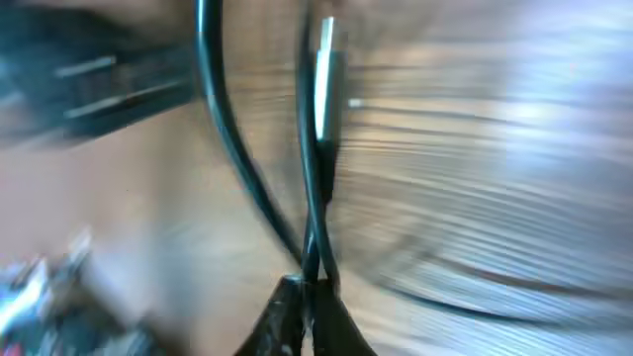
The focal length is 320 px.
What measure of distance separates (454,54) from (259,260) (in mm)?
235

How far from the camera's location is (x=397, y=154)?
185mm

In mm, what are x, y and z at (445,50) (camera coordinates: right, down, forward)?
(65, -62, 157)

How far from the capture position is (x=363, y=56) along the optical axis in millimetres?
190

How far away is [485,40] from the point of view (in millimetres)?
145

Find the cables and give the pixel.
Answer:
[315, 188]

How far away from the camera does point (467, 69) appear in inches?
5.98

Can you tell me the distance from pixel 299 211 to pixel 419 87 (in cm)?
13.0

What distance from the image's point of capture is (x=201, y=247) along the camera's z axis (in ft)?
1.267

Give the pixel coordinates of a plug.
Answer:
(325,53)

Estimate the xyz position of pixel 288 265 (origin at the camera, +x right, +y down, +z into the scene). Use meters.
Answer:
(-0.021, 0.075, 0.272)

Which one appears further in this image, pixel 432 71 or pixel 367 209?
pixel 367 209

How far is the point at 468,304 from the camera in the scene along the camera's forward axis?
0.553ft

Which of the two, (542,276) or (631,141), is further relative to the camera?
(542,276)

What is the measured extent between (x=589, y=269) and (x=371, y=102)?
130 mm

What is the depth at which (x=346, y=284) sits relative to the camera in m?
0.229

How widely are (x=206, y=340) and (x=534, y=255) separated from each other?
40.6 cm

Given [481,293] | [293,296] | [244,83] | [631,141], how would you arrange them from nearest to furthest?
1. [293,296]
2. [631,141]
3. [481,293]
4. [244,83]

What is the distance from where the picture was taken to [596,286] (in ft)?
0.426
